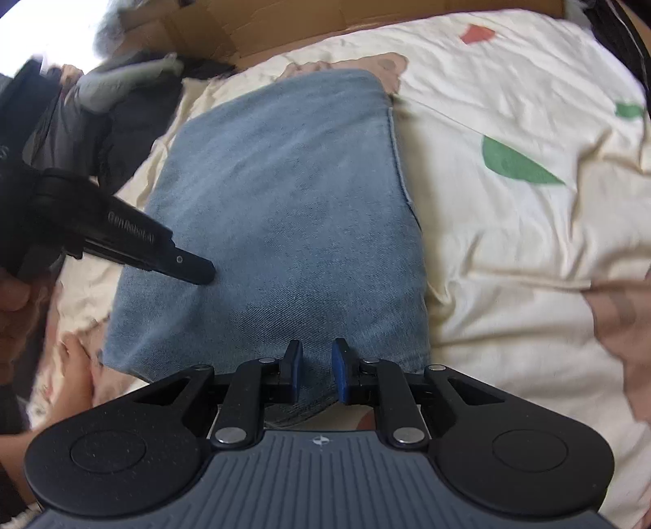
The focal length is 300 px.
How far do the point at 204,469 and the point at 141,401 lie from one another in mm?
33

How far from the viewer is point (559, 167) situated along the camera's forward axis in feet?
0.600

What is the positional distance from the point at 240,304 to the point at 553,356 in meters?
0.194

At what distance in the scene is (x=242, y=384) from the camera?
0.079 metres

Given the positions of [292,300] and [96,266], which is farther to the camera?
[96,266]

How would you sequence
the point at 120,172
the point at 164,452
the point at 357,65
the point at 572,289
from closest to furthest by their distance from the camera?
the point at 164,452 → the point at 572,289 → the point at 357,65 → the point at 120,172

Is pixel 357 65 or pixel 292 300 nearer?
pixel 292 300

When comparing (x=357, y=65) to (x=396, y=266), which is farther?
(x=357, y=65)

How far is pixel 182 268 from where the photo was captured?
6.23 inches

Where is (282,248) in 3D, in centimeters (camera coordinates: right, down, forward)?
(-2.8, -2.0, 19.0)

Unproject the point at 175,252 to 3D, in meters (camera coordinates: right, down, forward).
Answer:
(-0.082, -0.014, 0.151)

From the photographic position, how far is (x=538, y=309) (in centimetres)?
15.2

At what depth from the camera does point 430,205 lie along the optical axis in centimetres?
21.8

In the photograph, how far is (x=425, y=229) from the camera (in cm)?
21.2

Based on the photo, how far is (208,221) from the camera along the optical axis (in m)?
0.219

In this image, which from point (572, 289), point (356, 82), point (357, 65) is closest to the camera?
point (572, 289)

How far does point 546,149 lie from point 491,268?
135 millimetres

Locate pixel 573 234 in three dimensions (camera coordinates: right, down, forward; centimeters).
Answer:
(17.4, -3.1, 15.9)

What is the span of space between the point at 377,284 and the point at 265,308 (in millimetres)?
65

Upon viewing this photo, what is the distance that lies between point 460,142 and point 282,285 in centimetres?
19.8

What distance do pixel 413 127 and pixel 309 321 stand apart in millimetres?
214

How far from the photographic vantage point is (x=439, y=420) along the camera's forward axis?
0.073m

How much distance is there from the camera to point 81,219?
3.54 inches
